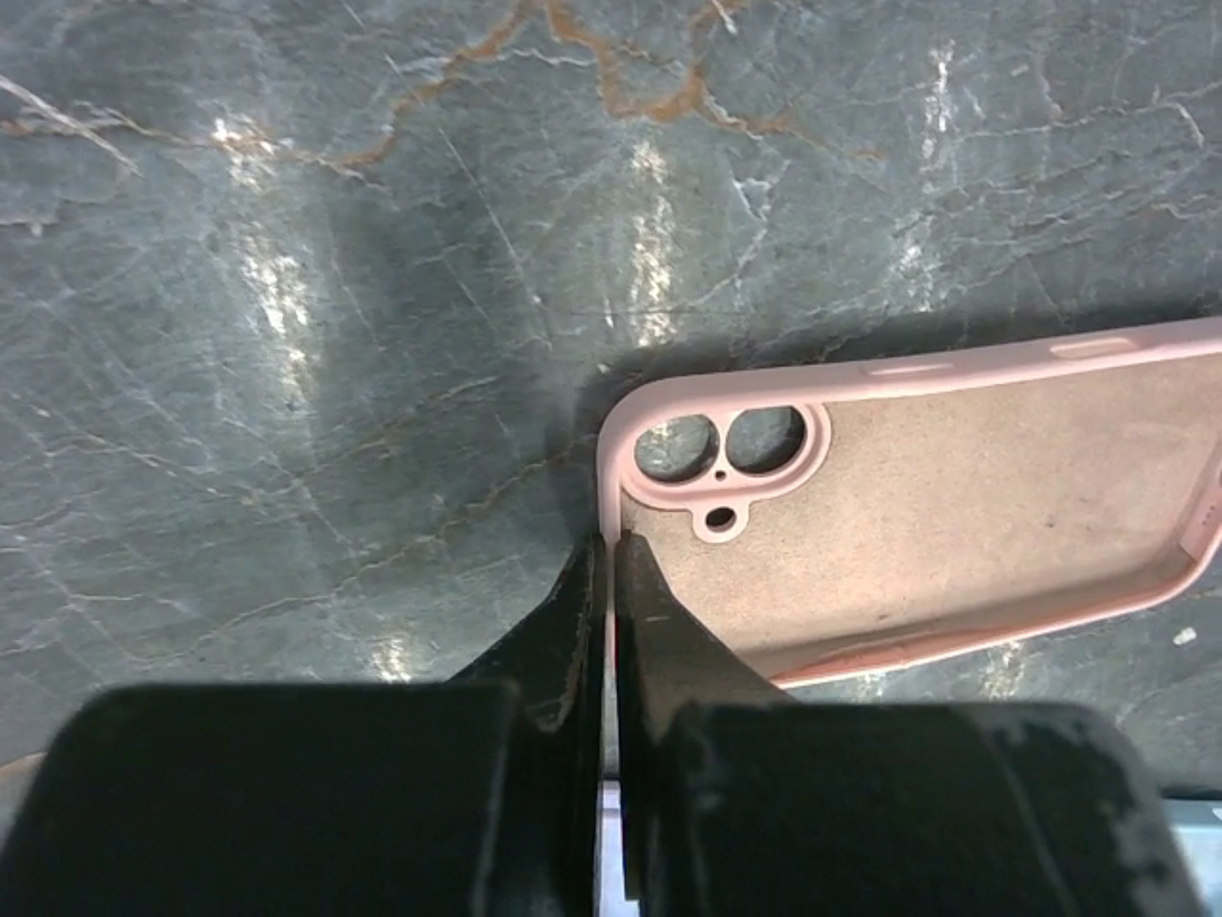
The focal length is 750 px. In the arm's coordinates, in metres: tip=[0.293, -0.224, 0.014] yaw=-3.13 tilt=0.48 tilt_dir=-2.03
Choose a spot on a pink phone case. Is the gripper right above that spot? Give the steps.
Pink phone case: pixel (982, 497)
Going straight down, the gripper lands at: (609, 545)
Gap right in the picture: about 0.085 m
Gap up in the picture: about 0.001 m
Picture right, in the arm's axes = (cos(yaw), sin(yaw)) = (cos(-3.13), sin(-3.13)) = (-1.000, -0.012)
Picture up, in the arm's axes = (-sin(yaw), cos(yaw)) = (0.012, -1.000)
Move = gap right * picture right + gap up * picture up = 0.085 * (-1.000, -0.012) + 0.001 * (0.012, -1.000) = (-0.085, -0.002) m
New position = tip + move = (0.293, -0.224) + (-0.085, -0.002) = (0.208, -0.226) m
Length of the move = sqrt((-0.085)^2 + (-0.002)^2) = 0.085 m
Lined up (within 0.02 m)? 0.085 >= 0.02, so no
